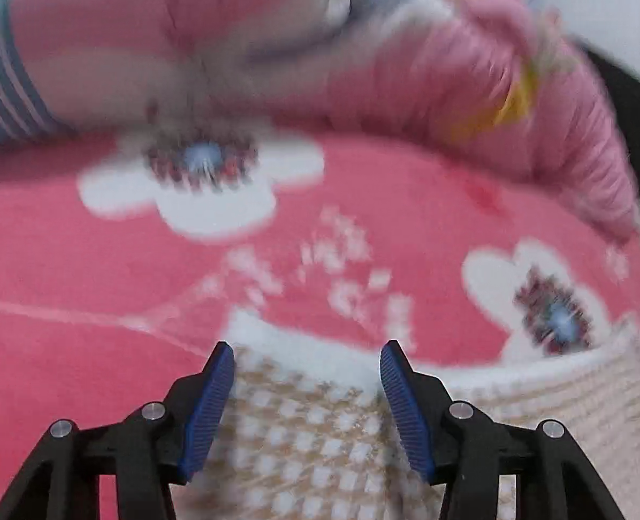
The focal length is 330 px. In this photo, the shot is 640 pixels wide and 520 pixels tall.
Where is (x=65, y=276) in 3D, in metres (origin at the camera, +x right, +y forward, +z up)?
(-0.189, 0.191, -0.011)

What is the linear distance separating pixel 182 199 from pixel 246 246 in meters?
0.081

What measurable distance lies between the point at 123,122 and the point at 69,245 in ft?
0.597

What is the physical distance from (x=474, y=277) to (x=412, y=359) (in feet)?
0.395

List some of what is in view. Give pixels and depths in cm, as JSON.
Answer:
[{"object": "pink flowered bedspread", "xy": [38, 258], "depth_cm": 19.2}, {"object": "rolled pink quilt", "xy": [252, 33], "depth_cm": 28.2}]

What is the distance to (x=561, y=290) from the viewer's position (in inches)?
12.34

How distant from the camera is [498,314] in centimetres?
26.5

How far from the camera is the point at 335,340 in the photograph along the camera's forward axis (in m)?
0.213

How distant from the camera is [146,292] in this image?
0.665 feet

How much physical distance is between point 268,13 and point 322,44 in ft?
0.232

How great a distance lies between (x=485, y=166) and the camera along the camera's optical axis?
444 mm

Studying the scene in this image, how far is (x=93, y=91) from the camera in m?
0.248

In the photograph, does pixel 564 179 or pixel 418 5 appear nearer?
pixel 418 5

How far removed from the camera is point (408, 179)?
36.5cm

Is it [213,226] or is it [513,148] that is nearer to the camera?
[213,226]

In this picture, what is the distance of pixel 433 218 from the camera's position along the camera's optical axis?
0.329 m

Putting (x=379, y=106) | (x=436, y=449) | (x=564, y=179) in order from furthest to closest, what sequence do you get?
1. (x=564, y=179)
2. (x=379, y=106)
3. (x=436, y=449)

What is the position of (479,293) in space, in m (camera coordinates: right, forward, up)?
(0.146, 0.275, -0.030)
